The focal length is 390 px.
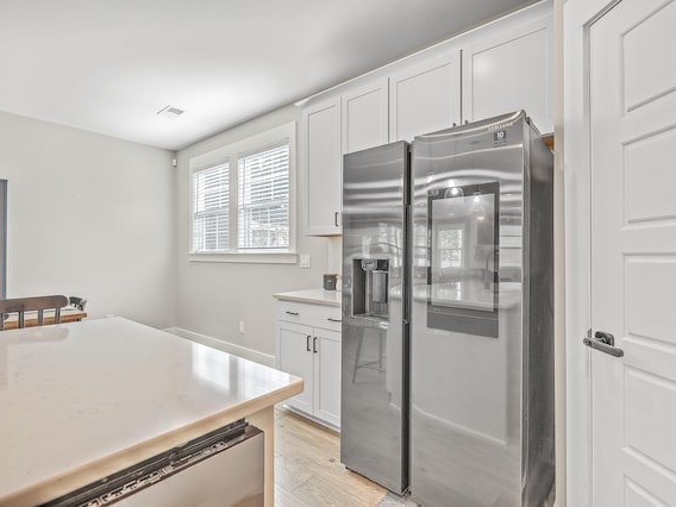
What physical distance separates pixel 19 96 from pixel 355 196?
3534 mm

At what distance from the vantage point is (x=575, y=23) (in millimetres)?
1583

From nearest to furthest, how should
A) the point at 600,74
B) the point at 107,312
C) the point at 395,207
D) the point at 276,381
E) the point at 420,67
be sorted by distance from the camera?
the point at 276,381 → the point at 600,74 → the point at 395,207 → the point at 420,67 → the point at 107,312

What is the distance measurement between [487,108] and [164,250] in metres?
4.55

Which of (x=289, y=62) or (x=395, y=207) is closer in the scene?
(x=395, y=207)

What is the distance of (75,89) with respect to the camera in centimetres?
341

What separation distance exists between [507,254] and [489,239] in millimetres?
99

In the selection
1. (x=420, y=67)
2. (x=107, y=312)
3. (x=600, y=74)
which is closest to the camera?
(x=600, y=74)

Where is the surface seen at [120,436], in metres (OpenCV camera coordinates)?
(-0.37, 0.31, 0.65)

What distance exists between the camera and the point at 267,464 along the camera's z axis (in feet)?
2.81

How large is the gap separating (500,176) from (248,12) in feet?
6.14

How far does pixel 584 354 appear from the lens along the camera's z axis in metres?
1.56

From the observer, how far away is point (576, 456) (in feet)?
5.18

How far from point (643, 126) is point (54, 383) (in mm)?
1890

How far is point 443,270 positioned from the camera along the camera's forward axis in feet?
5.94

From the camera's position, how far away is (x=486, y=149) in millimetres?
1682

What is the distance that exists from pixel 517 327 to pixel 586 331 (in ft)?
0.83

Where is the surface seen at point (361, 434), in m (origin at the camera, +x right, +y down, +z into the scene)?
(0.13, 1.00, 2.14)

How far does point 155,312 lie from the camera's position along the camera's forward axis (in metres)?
5.12

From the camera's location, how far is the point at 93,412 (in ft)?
2.44

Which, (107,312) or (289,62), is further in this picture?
(107,312)

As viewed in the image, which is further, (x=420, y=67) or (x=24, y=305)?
(x=420, y=67)

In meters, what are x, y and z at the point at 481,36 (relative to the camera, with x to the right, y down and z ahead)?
(0.78, -1.19, 2.13)
